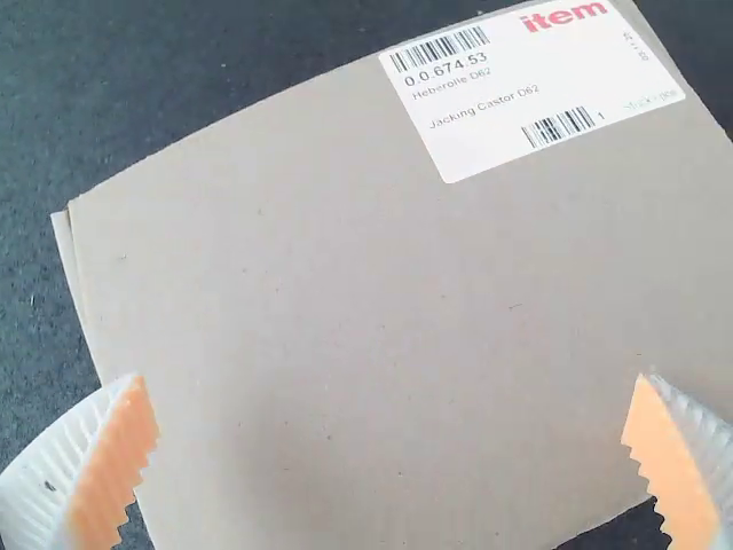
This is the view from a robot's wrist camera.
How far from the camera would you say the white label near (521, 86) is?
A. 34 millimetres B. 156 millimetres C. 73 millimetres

B

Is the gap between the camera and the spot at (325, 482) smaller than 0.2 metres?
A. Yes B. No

A

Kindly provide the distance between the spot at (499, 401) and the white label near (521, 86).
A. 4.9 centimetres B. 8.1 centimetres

B

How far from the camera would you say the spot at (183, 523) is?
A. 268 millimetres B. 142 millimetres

B

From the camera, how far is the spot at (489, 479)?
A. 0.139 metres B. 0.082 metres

A

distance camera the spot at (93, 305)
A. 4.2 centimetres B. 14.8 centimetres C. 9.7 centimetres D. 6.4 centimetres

B

